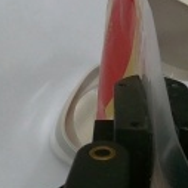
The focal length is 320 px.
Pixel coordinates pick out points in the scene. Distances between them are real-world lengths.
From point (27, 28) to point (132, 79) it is twenty-four centimetres.
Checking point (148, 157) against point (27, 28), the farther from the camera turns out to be point (27, 28).
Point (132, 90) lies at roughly eleven centimetres from the camera.
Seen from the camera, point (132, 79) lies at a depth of twelve centimetres.
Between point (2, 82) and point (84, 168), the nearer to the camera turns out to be point (84, 168).
